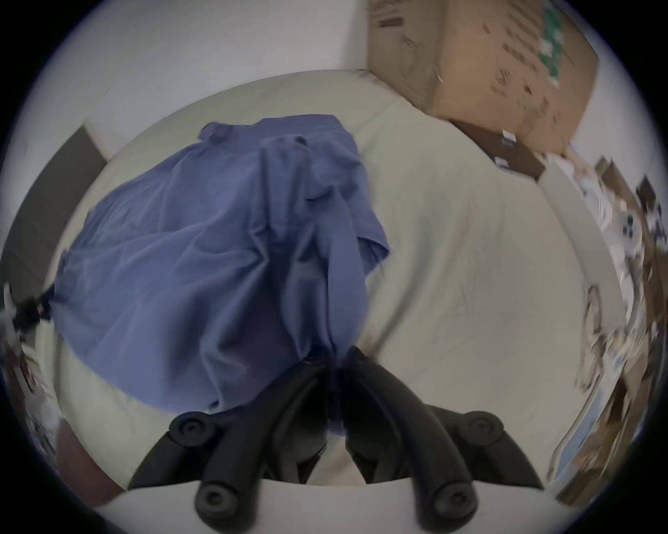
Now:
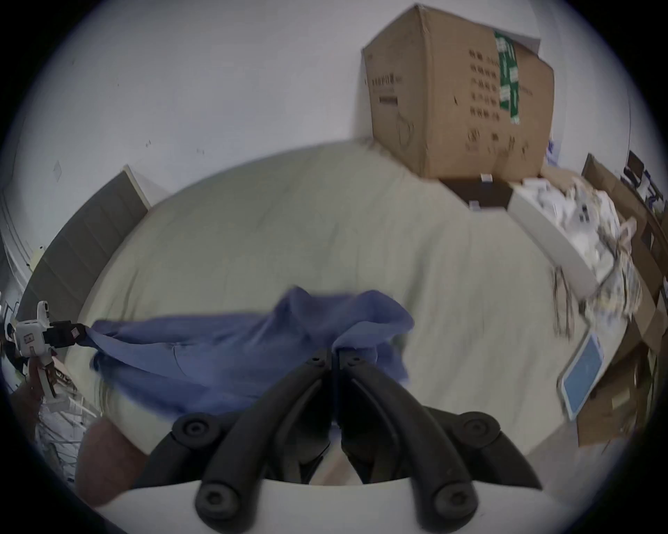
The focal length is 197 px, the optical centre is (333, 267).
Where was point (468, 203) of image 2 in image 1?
[492, 157]
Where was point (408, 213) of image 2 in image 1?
[407, 150]
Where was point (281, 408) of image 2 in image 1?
on the gripper
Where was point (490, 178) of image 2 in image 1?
[512, 138]
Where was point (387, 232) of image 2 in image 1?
[368, 174]
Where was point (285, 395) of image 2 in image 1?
on the gripper
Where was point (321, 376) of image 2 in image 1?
on the gripper
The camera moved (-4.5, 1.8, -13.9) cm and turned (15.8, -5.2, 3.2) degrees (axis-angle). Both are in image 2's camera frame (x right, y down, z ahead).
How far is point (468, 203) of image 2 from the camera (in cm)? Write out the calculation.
Same point in image 1: (492, 157)
Lens distortion: too large to triangulate
Estimated depth ≈ 36.9 cm
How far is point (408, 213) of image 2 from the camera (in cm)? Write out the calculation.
Same point in image 1: (407, 150)
Lens distortion: too large to triangulate
Estimated depth ≈ 36.6 cm
